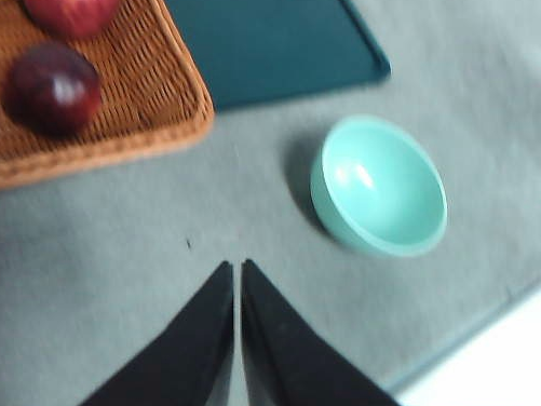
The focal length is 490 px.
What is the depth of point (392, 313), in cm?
41.0
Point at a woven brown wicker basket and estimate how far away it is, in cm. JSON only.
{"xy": [160, 71], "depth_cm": 37.7}
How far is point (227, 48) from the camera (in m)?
0.47
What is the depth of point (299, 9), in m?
0.55
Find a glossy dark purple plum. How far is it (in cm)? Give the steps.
Position in the image: (52, 89)
Edge pixels: (32, 130), (72, 50)
Apparent span = sqrt((72 - 32)^2 + (130 - 50)^2) = 89 px
Physical span: about 5.9 cm
Depth = focal length * physical span / apparent span = 490 * 5.9 / 89 = 32.5 cm
